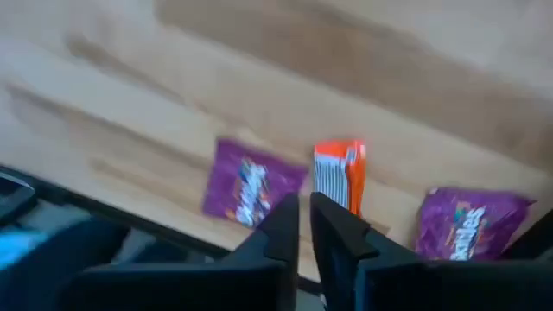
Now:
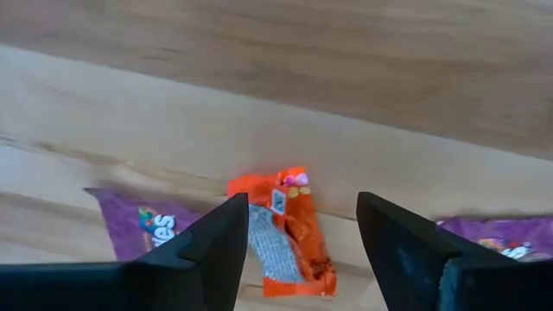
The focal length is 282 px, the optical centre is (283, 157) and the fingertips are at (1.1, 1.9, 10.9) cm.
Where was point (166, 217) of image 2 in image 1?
[260, 168]
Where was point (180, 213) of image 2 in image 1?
[272, 166]
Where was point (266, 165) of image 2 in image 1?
[340, 135]
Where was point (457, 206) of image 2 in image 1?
[445, 178]
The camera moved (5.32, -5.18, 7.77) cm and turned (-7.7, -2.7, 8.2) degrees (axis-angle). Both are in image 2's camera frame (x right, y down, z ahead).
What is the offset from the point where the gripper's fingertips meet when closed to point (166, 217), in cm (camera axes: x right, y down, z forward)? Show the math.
In image 1: (260, 168)
Lens distortion: small
With the camera's turn undone = (260, 168) rotated by (7.7, 2.7, -8.2) degrees = (272, 132)
Shift in x = 272 - 166 = 106 px
Pixels from centre = 272 - 283 = -11 px
Depth = (focal length * move right - pixels from centre * move ahead) / shift = (282 * 5.32 - (-11) * 7.77) / 106 = (1500.24 - (-85.47)) / 106 = 1585.71 / 106 = 15.0 cm
Right of the camera = (x - centre x) * depth / focal length = (166 - 283) * 15.0 / 282 = -6.2 cm
Down from the camera = (y - centre y) * depth / focal length = (217 - 157) * 15.0 / 282 = 3.2 cm
Offset = (right, down, depth) - fingertips = (-6.2, 3.2, 15.0) - (1.1, 1.9, 10.9) = (-7.3, 1.3, 4.1) cm
Would the fingertips close on that exact spot? no
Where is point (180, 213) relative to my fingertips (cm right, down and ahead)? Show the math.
In image 1: (272, 166)
Lens distortion: small
With the camera's turn undone = (272, 166) rotated by (7.7, 2.7, -8.2) degrees = (284, 129)
Shift in x = 284 - 180 = 104 px
Pixels from centre = 284 - 283 = 1 px
Depth = (focal length * move right - pixels from centre * move ahead) / shift = (282 * 5.32 - 1 * 7.77) / 104 = (1500.24 - 7.77) / 104 = 1492.47 / 104 = 14.4 cm
Right of the camera = (x - centre x) * depth / focal length = (180 - 283) * 14.4 / 282 = -5.3 cm
Down from the camera = (y - centre y) * depth / focal length = (213 - 157) * 14.4 / 282 = 2.9 cm
Offset = (right, down, depth) - fingertips = (-5.3, 2.9, 14.4) - (1.1, 1.9, 10.9) = (-6.4, 1.0, 3.5) cm
Would the fingertips close on that exact spot? no
